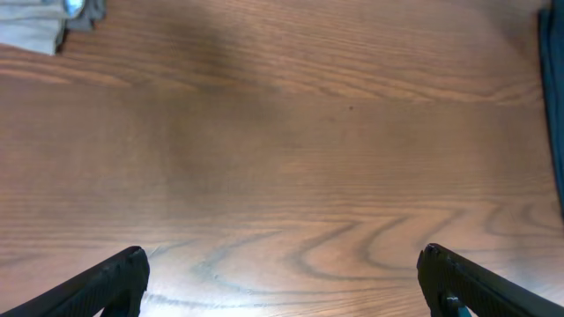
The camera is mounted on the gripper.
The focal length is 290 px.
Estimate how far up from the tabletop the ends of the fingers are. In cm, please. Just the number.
26.1
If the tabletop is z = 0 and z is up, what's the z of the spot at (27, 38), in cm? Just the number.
1.8
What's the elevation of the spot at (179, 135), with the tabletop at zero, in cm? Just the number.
0.0
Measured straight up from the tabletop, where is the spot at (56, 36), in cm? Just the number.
1.9
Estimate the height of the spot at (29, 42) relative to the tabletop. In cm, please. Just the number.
1.6
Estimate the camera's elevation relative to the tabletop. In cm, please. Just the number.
35.6
